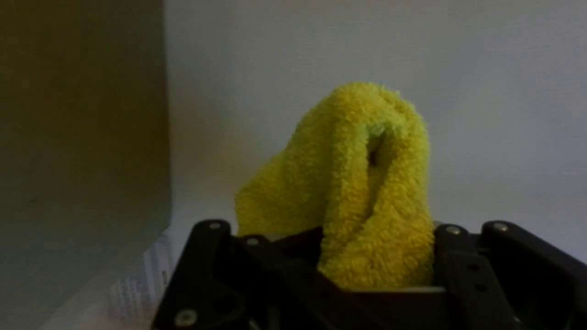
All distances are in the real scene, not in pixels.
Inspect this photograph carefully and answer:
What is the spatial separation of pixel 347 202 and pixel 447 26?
0.704 ft

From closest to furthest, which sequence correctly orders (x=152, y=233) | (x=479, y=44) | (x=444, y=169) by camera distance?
(x=479, y=44), (x=444, y=169), (x=152, y=233)

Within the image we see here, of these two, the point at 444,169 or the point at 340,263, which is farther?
the point at 444,169

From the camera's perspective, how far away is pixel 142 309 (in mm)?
509

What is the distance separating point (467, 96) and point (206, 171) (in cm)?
26.8

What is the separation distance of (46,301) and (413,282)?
27.2 cm

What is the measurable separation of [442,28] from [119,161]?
0.291 meters

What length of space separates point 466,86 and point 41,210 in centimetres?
33.2

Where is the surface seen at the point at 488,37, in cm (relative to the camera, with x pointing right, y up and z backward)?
(14.9, 10.0, -26.1)

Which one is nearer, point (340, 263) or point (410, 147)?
point (340, 263)

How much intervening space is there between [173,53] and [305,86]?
0.132 metres

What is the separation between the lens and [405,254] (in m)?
0.112

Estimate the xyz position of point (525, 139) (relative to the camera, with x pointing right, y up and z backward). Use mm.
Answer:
(195, 23, -286)

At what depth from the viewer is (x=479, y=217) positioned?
1.066 feet

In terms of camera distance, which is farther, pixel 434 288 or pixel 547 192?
pixel 547 192

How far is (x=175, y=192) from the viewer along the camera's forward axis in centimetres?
39.6

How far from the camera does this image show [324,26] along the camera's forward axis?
285 millimetres

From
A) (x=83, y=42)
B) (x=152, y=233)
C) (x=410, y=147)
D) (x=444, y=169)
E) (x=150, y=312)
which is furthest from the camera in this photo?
(x=150, y=312)

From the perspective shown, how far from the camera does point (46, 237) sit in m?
0.236

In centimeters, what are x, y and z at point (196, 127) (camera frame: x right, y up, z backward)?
(-10.3, 4.2, -35.3)

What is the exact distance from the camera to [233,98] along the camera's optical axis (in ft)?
1.087

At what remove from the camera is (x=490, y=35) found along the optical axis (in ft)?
0.853

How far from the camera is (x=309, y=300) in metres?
0.084
